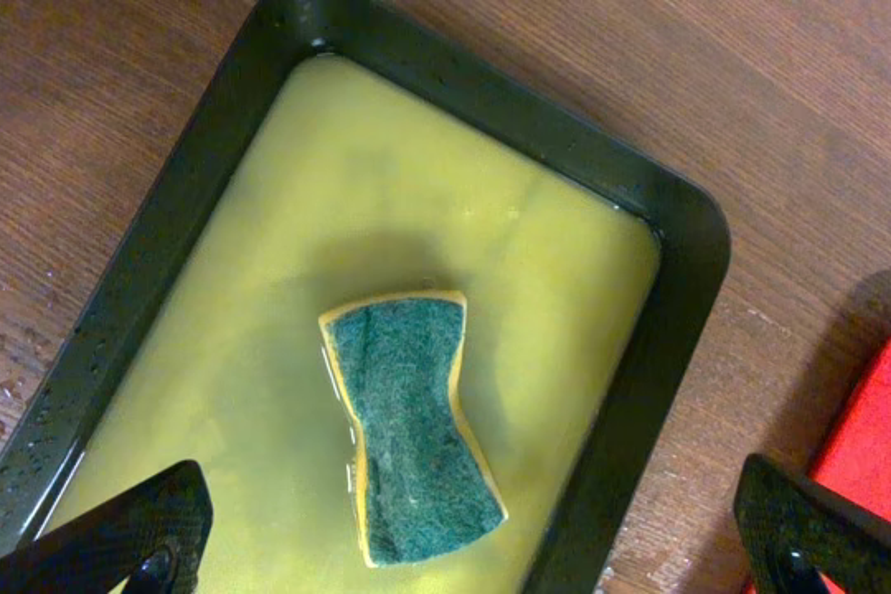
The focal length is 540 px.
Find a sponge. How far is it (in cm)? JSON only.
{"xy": [429, 505], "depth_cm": 18.5}
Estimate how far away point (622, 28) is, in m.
0.24
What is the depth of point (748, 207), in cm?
25.4
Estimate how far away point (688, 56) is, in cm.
25.1
